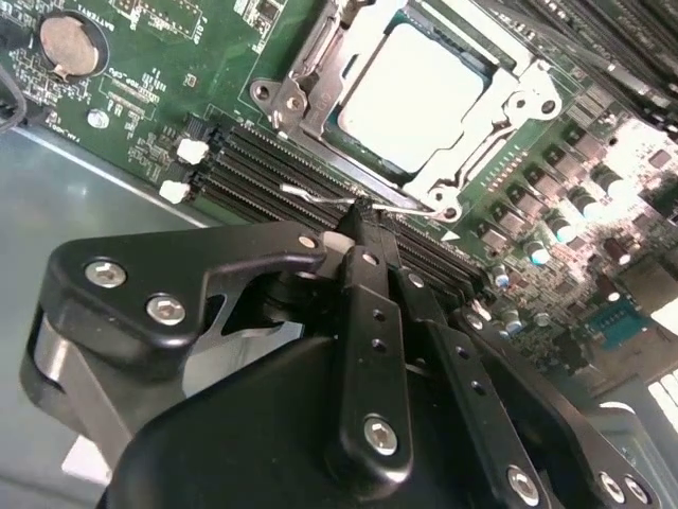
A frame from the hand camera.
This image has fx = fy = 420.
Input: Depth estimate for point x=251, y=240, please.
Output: 0.100 m
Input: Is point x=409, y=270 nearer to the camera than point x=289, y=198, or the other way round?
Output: point x=409, y=270
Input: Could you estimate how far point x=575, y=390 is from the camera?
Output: 0.215 m
